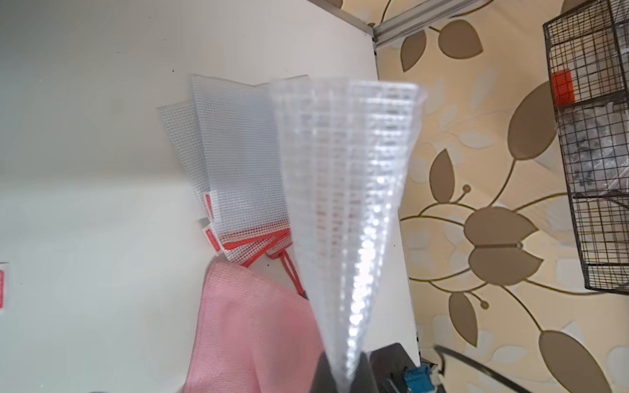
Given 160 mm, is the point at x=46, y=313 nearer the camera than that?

nope

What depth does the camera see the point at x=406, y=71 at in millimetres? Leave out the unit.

704

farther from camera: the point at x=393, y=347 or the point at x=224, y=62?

point at x=224, y=62

